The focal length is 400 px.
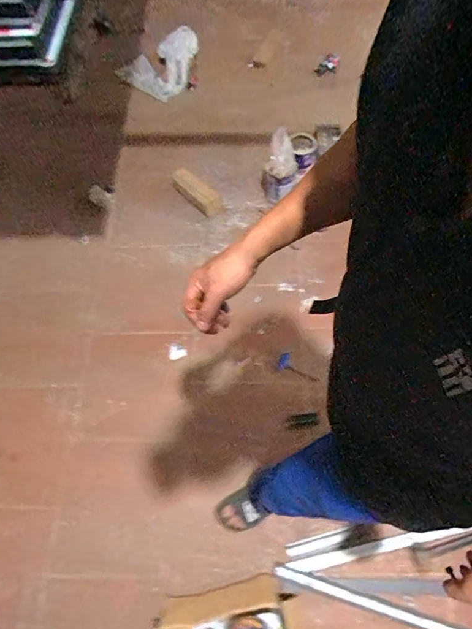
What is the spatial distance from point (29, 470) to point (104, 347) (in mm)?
474

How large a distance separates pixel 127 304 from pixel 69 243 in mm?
341

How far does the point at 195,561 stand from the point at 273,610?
10.25 inches

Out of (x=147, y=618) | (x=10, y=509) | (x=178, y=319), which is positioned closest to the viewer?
(x=147, y=618)

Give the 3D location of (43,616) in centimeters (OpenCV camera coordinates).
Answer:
(-55.9, 88.6, 113.5)

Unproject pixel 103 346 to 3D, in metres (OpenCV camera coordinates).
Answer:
(-0.483, 0.123, 1.481)

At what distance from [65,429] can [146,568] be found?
1.752 ft

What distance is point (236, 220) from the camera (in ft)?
5.69

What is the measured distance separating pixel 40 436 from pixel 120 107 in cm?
172.1

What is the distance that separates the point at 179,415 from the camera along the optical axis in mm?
1441

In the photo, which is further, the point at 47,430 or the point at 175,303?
the point at 175,303

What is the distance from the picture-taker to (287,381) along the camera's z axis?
54.18 inches

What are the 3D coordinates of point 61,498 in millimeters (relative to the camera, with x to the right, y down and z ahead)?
(-571, 609, 1301)

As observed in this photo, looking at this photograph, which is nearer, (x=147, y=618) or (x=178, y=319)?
(x=147, y=618)

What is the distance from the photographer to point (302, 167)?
5.549 feet

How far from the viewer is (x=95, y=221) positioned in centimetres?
199.1

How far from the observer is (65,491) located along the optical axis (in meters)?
1.31

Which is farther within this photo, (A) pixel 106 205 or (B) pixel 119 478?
(A) pixel 106 205

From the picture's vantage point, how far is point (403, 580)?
108.5cm

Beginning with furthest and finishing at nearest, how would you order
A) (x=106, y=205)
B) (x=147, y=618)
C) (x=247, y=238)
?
(x=106, y=205)
(x=147, y=618)
(x=247, y=238)

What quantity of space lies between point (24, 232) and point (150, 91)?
0.95 metres

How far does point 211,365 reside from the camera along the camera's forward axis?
57.88 inches

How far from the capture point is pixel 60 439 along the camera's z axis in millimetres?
1366
